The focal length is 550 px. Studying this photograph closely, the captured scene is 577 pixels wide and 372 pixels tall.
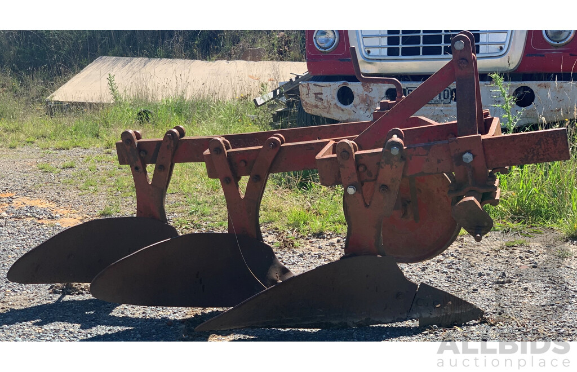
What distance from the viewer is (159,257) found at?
9.70 feet

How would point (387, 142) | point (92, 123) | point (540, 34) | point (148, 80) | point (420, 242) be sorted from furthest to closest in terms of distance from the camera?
point (148, 80), point (92, 123), point (540, 34), point (420, 242), point (387, 142)

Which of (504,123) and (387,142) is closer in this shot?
(387,142)

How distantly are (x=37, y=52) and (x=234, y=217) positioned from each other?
13.9 metres

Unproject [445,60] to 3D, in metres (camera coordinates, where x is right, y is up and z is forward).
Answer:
(1.41, 1.12, 4.95)

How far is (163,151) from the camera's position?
10.5ft

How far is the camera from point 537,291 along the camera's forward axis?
312 centimetres

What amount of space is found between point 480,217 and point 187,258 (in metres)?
1.51

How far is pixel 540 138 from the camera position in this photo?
94.1 inches

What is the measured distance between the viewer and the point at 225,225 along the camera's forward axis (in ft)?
15.4

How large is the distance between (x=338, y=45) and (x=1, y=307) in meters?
3.68

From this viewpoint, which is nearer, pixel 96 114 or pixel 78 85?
pixel 96 114

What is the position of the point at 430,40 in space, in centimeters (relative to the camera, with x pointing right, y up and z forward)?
(127, 131, 496)

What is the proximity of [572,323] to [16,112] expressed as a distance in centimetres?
969

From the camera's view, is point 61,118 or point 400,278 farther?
point 61,118

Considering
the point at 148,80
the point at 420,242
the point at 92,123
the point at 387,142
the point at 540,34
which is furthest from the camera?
the point at 148,80

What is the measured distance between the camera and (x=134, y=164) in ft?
10.7

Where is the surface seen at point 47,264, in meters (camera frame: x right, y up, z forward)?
(-1.43, -0.47, 3.29)

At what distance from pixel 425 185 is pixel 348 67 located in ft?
8.18

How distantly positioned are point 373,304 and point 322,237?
5.72 feet

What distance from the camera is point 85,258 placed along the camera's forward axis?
10.9ft

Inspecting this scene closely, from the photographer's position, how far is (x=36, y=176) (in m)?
6.45

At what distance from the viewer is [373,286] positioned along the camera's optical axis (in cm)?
261
